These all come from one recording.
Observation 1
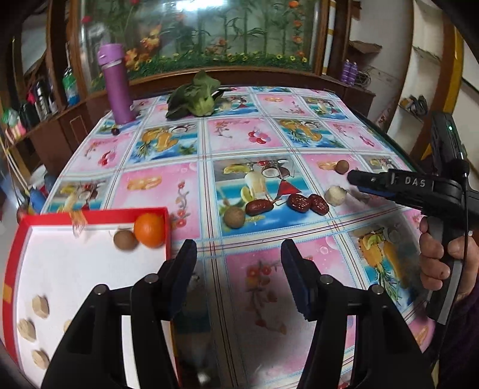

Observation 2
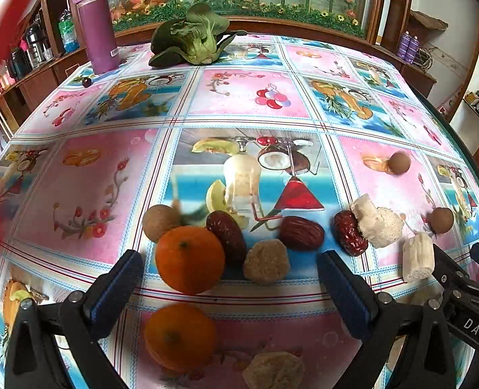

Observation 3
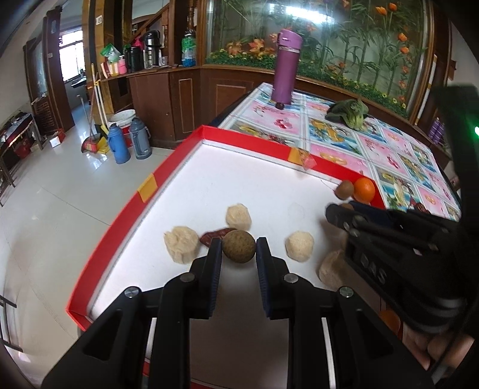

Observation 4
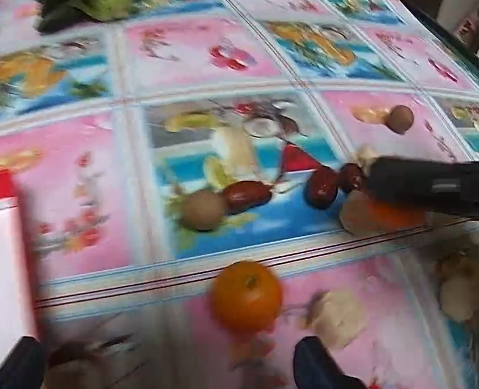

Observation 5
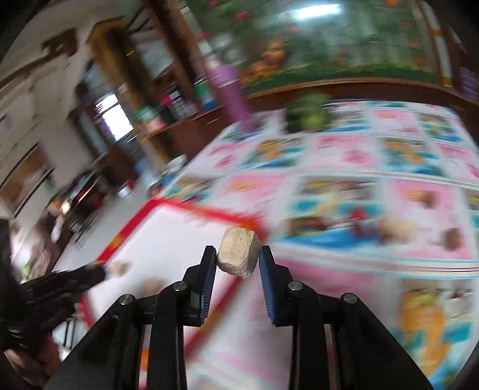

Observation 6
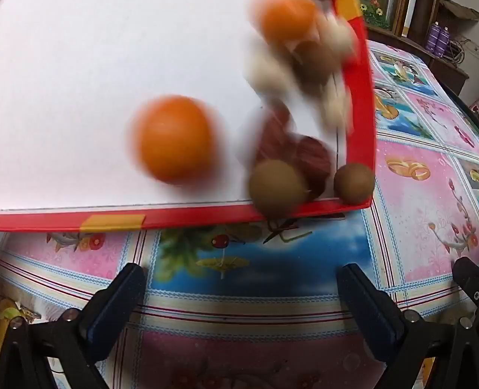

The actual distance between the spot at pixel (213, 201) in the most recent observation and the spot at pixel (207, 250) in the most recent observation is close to 2.7 cm.
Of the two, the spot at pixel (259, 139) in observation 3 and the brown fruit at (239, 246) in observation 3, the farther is the spot at pixel (259, 139) in observation 3.
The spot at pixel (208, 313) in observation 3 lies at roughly 6.3 cm from the camera.
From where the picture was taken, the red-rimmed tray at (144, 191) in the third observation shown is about 15.5 cm away.
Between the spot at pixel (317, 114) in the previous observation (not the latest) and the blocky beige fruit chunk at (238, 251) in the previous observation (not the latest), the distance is 37.6 cm.
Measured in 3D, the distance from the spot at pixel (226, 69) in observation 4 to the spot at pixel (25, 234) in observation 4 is 20.8 cm.
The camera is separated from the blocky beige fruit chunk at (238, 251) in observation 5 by 11.5 cm.
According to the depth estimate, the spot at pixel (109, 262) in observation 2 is 10.5 cm from the camera.
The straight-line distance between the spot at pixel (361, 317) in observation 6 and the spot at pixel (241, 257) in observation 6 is 6.7 cm.
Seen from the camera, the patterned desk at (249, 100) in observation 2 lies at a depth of 21.0 cm.
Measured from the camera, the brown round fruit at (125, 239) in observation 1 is 15.3 cm away.
